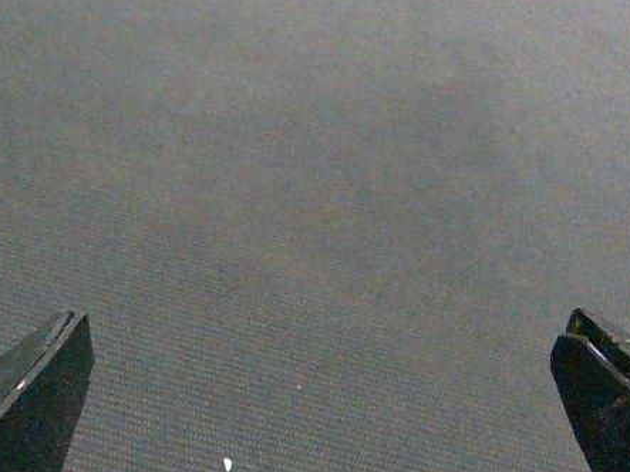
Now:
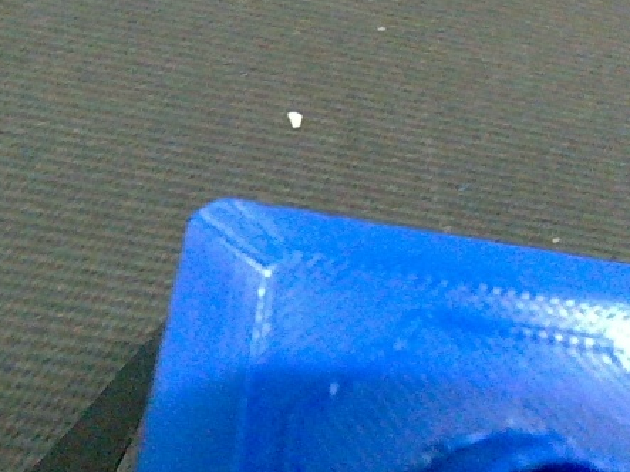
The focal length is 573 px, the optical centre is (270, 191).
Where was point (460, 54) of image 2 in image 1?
[354, 409]
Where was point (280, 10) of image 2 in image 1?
[229, 370]
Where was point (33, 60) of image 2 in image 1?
hidden
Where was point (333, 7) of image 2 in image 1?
[267, 368]
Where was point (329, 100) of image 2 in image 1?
[254, 448]
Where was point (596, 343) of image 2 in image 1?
out of view
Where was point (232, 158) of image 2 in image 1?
out of view
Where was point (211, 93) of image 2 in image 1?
[171, 439]
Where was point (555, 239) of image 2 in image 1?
out of view
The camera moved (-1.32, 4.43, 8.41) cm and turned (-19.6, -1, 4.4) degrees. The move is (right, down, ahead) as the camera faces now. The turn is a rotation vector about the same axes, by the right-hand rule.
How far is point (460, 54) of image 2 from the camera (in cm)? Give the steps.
Same point in image 1: (354, 409)
Lens distortion: small
Without the rotation = (354, 409) rotated by (19.6, 1, -4.4) degrees = (367, 197)
Shift in y = 197 − 54 = 143 px
Pixels from centre = 197 − 191 = 6 px
Depth = (focal length × move down − pixels from centre × move ahead) ÷ shift = (573 × 4.43 − 6 × 8.41) ÷ 143 = (2538.39 − 50.46) ÷ 143 = 2487.93 ÷ 143 = 17.4 cm
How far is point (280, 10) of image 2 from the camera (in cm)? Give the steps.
Same point in image 1: (229, 370)
Lens distortion: small
Without the rotation = (229, 370) rotated by (19.6, 1, -4.4) degrees = (247, 171)
Shift in y = 171 − 10 = 161 px
Pixels from centre = 171 − 191 = -20 px
Depth = (focal length × move down − pixels from centre × move ahead) ÷ shift = (573 × 4.43 − (-20) × 8.41) ÷ 161 = (2538.39 − (-168.2)) ÷ 161 = 2706.59 ÷ 161 = 16.8 cm
